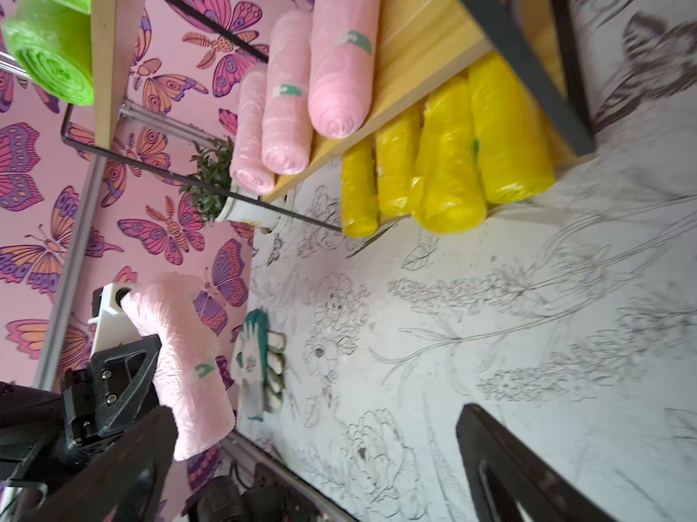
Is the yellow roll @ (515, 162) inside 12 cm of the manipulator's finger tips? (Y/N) N.
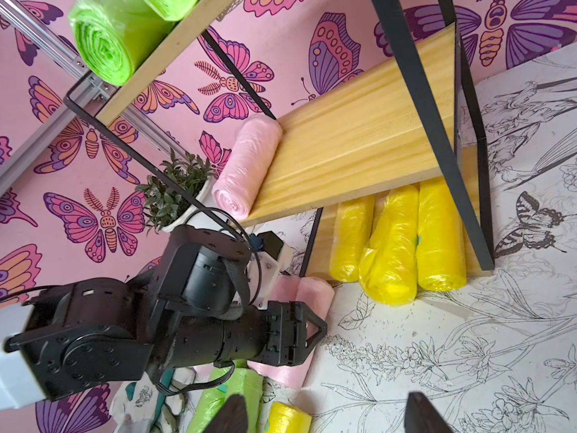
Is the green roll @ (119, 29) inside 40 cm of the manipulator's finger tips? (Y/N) Y.
